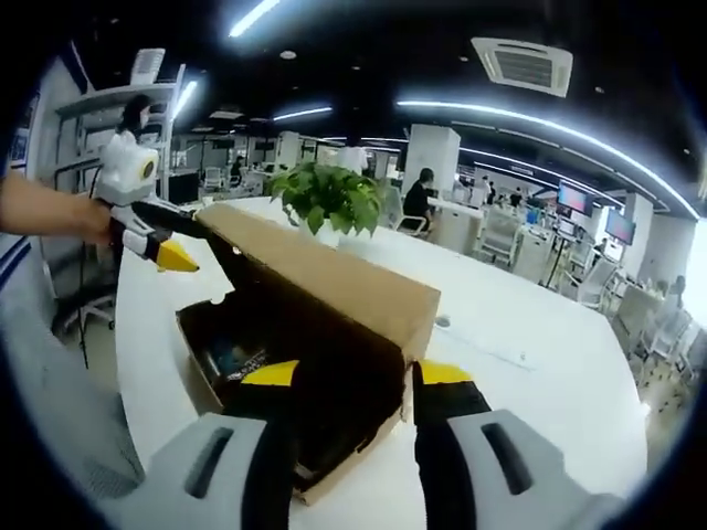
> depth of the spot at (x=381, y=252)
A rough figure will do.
I'd estimate 87 centimeters.
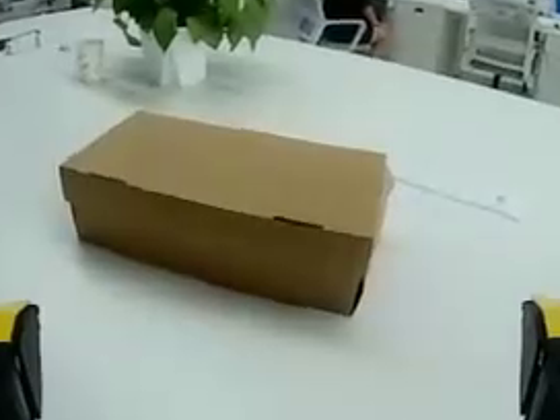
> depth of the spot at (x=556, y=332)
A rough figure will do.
I'd estimate 9 centimeters.
